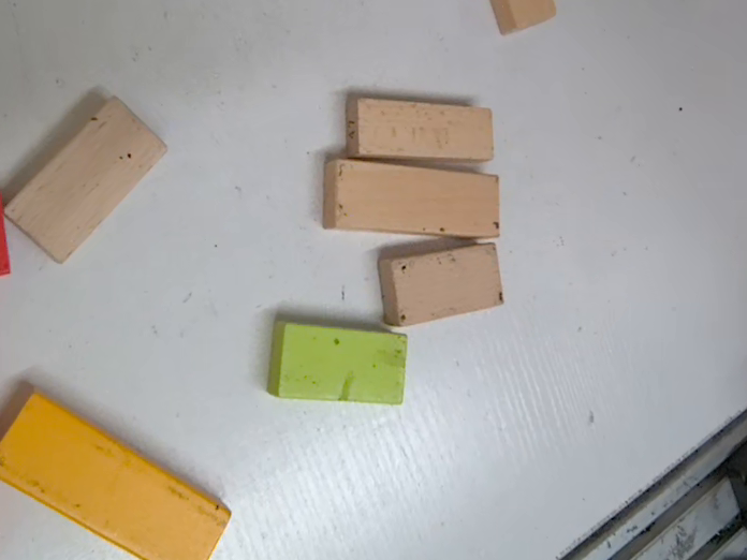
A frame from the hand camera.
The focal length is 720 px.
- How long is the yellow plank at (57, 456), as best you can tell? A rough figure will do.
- 9 cm, roughly.
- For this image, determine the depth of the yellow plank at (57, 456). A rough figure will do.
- Around 26 cm.
